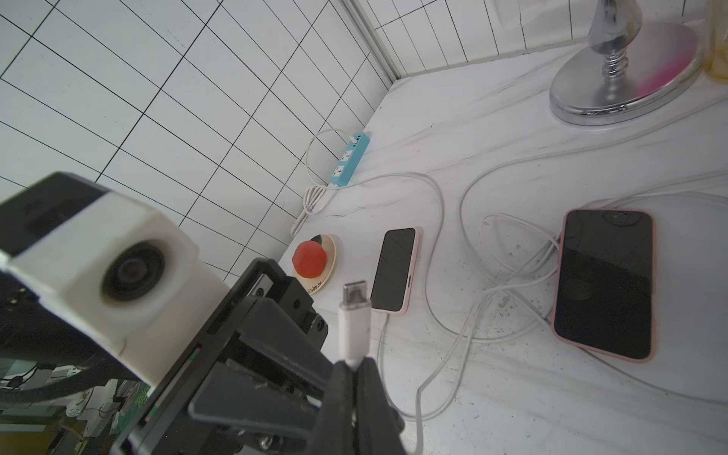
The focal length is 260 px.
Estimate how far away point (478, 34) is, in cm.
55.9
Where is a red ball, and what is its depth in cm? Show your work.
Location: (309, 256)
Endpoints: (294, 252), (324, 267)
Apparent span = sqrt((324 - 294)**2 + (267 - 252)**2) = 34 px
Physical span ~ 7.4 cm
Depth = focal length * physical span / apparent span = 260 * 7.4 / 34 = 56.6 cm
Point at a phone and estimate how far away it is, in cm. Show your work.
Location: (603, 319)
Endpoints: (602, 352), (606, 209)
Apparent span = sqrt((606 - 602)**2 + (352 - 209)**2) = 143 px
Physical span ~ 15.1 cm
Depth = focal length * physical span / apparent span = 260 * 15.1 / 143 = 27.5 cm
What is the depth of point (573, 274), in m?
0.289
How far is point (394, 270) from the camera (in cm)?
46.2
